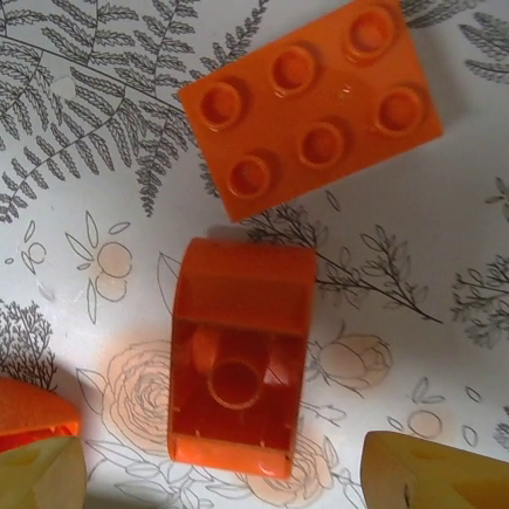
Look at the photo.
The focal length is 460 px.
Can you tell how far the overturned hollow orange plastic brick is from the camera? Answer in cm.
Around 10.8 centimetres.
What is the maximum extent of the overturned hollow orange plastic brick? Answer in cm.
5.8 centimetres or so.
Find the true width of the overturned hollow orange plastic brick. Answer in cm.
The overturned hollow orange plastic brick: about 3.1 centimetres.
